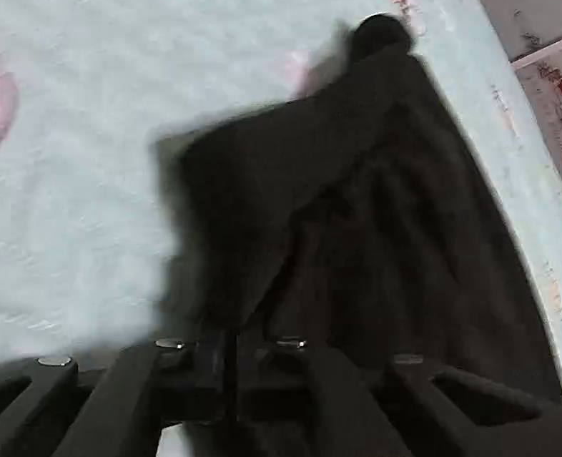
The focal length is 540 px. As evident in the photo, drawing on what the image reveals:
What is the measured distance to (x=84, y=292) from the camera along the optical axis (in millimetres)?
135

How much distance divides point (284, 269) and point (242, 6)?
0.484ft

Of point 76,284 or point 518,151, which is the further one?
point 518,151

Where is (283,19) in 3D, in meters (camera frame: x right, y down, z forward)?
(0.003, -0.118, 0.287)

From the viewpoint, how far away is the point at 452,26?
746 millimetres

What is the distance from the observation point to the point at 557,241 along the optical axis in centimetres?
96.9

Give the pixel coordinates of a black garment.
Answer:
(382,222)

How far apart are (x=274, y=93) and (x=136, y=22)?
0.281 ft

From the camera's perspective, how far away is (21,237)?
4.84 inches

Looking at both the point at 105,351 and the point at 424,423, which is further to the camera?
the point at 105,351

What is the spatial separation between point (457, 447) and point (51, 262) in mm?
106

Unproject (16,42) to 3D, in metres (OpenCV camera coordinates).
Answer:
(-0.078, -0.055, 0.137)

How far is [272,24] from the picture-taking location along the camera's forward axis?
274 millimetres

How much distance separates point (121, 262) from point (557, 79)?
244.4cm

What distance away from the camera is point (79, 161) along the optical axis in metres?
0.146

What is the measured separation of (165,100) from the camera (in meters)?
0.186

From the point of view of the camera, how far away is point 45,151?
0.448ft

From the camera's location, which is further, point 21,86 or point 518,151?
point 518,151
